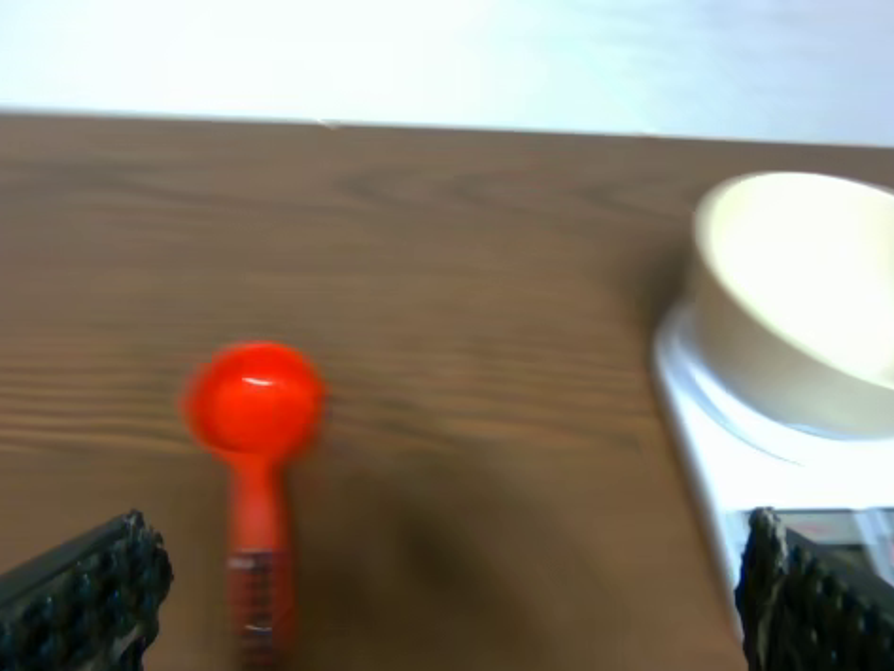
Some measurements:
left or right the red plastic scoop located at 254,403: Left.
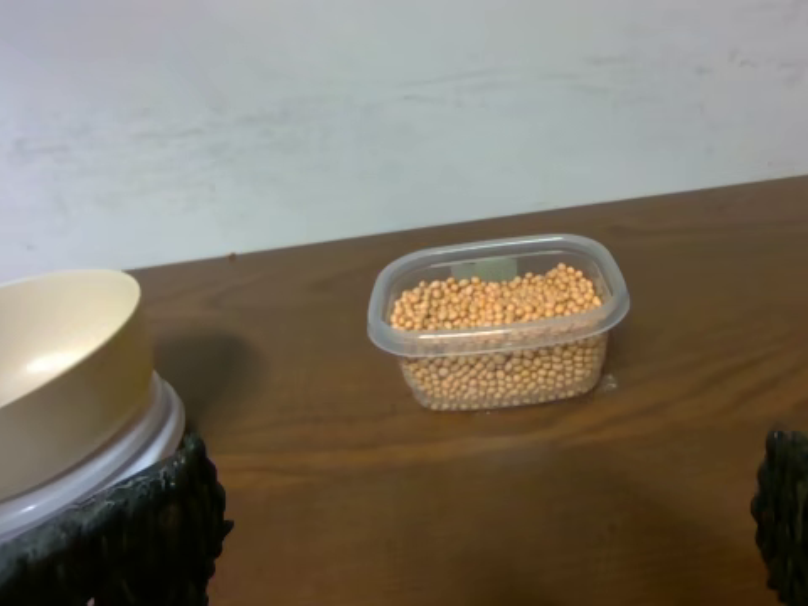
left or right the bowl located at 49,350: Left.
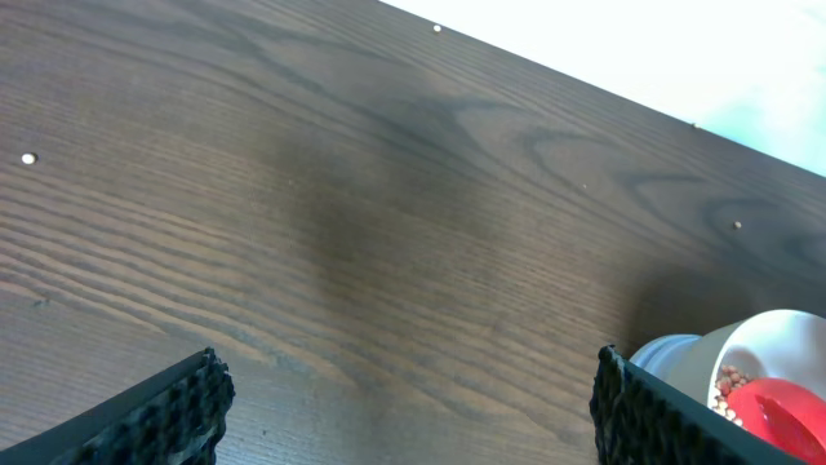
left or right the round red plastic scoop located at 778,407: Right.
